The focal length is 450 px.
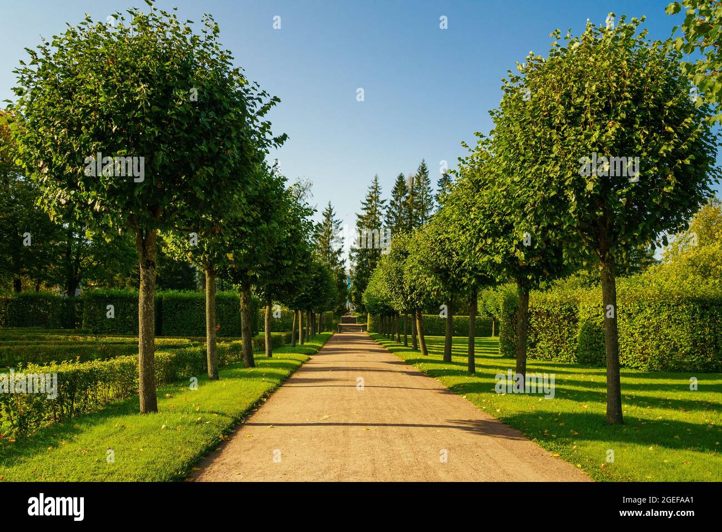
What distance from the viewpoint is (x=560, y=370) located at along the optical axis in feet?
73.2

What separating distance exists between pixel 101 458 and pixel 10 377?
315cm

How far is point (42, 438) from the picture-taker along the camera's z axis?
782 centimetres

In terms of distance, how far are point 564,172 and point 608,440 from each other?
205 inches

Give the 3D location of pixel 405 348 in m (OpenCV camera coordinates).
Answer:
(3.58, 6.66, 36.47)

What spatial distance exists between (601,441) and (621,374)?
1399cm

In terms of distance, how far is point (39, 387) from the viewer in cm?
879

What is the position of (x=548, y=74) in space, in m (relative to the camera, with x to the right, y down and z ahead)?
(4.08, -4.16, 9.80)

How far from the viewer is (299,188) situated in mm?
45656

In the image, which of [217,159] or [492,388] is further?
[492,388]

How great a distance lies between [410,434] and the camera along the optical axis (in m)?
8.84

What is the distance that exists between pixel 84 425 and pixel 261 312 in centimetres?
4626

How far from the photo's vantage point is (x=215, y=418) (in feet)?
31.6

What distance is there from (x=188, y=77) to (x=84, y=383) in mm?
6924

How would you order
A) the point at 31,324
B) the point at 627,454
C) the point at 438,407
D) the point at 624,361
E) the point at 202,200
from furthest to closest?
the point at 31,324 → the point at 624,361 → the point at 438,407 → the point at 202,200 → the point at 627,454

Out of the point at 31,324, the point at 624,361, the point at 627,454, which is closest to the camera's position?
the point at 627,454

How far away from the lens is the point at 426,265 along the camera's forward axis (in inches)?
803

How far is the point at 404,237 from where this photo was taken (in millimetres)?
35031

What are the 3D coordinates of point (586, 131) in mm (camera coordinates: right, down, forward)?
(4431, -2638, 8836)

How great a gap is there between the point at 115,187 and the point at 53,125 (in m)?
1.71

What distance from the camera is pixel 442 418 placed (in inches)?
414
